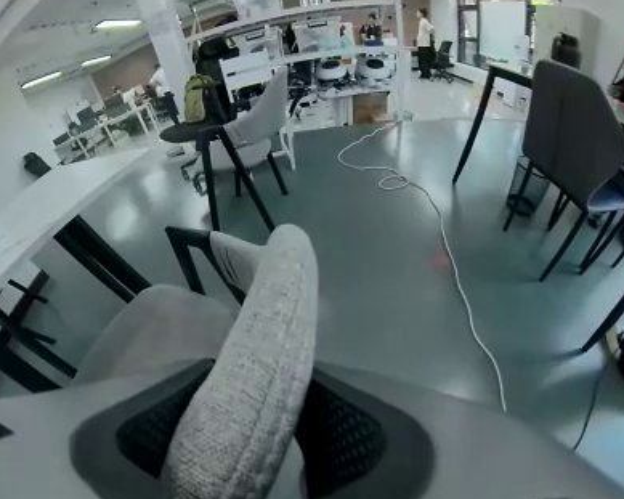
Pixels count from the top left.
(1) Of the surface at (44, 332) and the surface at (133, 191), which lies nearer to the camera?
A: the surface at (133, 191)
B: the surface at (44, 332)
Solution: B
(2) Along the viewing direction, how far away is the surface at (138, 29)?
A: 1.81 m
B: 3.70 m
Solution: B
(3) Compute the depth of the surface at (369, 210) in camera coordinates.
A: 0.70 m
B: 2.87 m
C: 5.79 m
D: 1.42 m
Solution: D
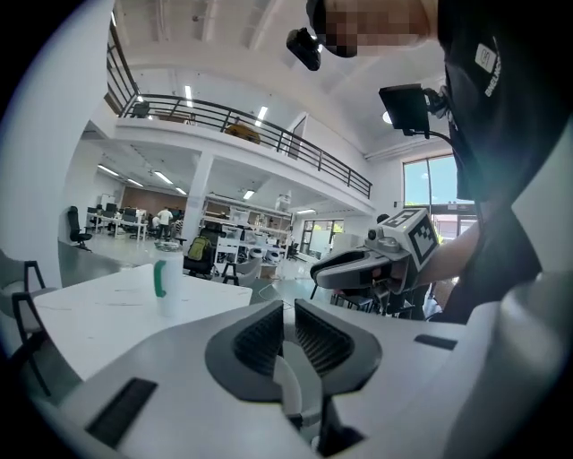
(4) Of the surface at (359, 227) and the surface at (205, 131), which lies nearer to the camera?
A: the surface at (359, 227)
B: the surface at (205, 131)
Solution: B
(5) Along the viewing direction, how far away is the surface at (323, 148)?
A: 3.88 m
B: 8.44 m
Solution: A
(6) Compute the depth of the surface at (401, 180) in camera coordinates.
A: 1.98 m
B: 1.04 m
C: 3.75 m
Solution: C
